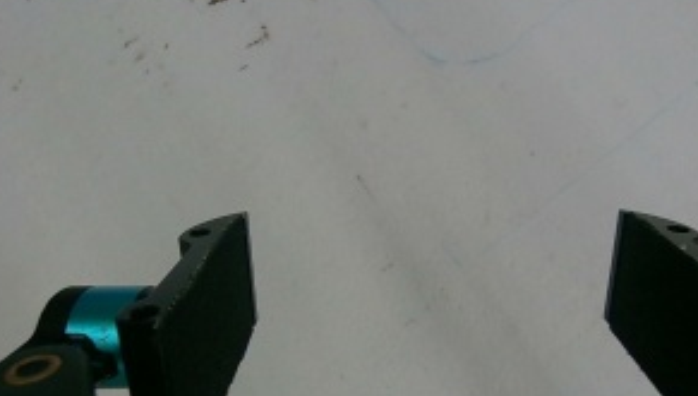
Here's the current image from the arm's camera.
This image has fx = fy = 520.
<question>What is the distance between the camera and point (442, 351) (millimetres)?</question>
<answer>Roughly 235 millimetres.</answer>
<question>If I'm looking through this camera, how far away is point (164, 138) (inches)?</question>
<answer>Looks like 10.7 inches.</answer>
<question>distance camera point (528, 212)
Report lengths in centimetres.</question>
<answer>Estimated at 24.3 centimetres.</answer>
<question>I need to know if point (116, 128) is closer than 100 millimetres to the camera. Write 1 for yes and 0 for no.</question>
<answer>0</answer>
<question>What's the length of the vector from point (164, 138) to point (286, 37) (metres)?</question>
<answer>Around 0.082 metres.</answer>
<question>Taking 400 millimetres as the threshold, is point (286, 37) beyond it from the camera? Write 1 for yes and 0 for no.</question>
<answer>0</answer>
